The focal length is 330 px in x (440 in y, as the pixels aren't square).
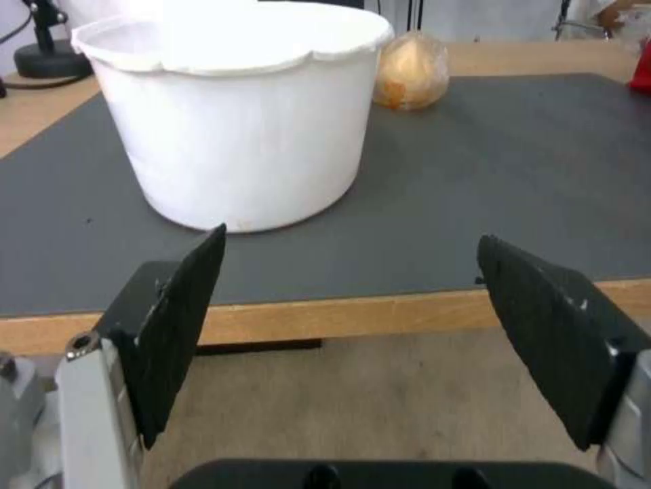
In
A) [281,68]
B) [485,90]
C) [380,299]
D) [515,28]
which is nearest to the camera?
[281,68]

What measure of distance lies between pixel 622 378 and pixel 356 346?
3.741ft

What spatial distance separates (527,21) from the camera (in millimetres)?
2985

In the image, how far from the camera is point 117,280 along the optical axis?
206mm

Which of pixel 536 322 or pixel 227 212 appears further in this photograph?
pixel 227 212

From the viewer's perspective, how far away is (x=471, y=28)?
2986 mm

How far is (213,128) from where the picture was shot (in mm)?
188

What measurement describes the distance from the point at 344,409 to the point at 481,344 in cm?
54.4

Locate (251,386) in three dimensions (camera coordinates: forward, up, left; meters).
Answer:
(1.077, -0.339, 0.239)

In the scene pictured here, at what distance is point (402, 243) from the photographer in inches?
9.21

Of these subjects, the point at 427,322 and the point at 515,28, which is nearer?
the point at 427,322

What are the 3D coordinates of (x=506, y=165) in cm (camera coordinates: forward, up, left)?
(31.4, 5.9, -17.5)

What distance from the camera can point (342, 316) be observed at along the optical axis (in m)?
0.206

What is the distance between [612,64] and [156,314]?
2.634 feet

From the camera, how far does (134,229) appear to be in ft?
0.796

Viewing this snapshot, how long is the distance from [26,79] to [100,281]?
0.522 metres

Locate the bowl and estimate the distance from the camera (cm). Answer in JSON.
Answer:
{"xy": [237, 122], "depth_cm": 18.7}

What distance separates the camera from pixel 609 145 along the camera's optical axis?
34.4cm
